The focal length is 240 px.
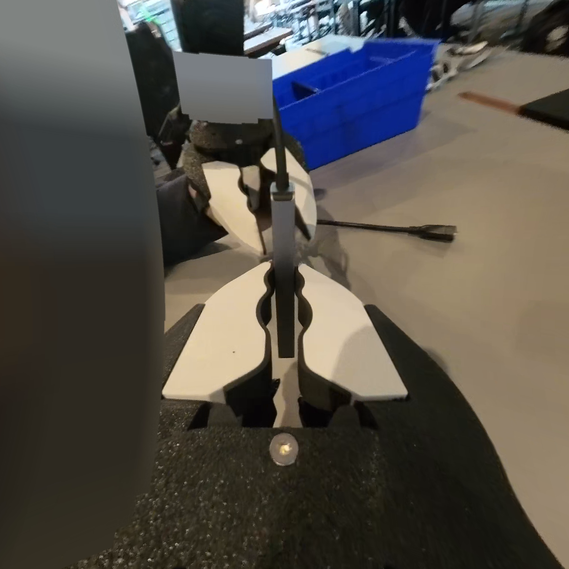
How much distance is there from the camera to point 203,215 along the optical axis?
296mm

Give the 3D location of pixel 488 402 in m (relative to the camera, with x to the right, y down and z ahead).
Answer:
(0.131, 0.075, 0.153)

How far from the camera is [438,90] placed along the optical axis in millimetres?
470

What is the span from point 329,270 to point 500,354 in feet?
0.499

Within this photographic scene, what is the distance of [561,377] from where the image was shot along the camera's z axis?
15.0 centimetres

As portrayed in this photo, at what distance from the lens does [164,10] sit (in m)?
4.133

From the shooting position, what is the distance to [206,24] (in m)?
0.152

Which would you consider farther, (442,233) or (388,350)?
(442,233)

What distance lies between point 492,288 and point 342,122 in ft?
1.011

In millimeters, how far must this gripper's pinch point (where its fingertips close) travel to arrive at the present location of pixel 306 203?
58

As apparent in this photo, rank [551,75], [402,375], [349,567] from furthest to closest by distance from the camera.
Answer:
[551,75] > [402,375] > [349,567]

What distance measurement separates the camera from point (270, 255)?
0.991ft

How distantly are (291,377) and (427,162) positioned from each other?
13.51 inches

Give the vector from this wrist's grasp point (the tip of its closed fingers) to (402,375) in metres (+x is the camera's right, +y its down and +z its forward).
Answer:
(0.033, 0.036, -0.075)

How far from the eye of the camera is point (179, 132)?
449mm

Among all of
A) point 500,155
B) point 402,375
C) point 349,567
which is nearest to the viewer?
point 349,567

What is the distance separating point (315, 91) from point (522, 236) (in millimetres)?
364

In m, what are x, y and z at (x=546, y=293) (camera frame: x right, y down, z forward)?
(0.202, 0.007, 0.184)

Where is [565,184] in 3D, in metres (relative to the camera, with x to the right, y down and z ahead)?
(0.286, -0.102, 0.243)

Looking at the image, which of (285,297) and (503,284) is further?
(503,284)

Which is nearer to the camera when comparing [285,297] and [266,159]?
[285,297]

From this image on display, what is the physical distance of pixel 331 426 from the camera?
56mm

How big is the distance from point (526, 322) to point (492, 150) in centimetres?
25.8

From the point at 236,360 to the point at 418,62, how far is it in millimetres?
458

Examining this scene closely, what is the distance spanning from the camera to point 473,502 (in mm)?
42

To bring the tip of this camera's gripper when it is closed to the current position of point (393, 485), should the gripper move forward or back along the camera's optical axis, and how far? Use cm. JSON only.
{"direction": "back", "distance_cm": 9.9}

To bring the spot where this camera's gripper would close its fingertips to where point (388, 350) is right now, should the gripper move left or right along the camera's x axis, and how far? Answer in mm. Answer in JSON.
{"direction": "right", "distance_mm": 33}
